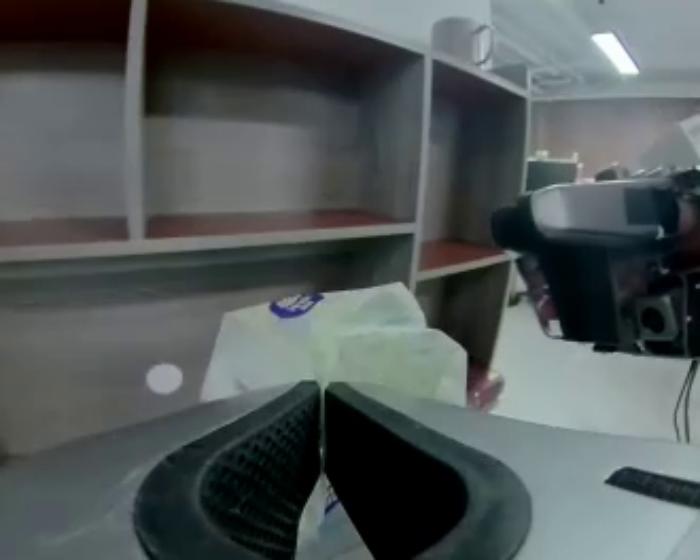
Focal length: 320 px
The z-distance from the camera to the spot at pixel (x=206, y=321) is 41.1 cm.
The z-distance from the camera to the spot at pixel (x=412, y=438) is 7.9 cm.
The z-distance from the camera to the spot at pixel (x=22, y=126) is 21.3 cm.
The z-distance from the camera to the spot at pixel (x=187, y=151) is 32.7 cm.
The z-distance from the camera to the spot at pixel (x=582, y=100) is 393.8 cm.
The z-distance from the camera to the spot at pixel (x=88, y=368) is 33.6 cm.
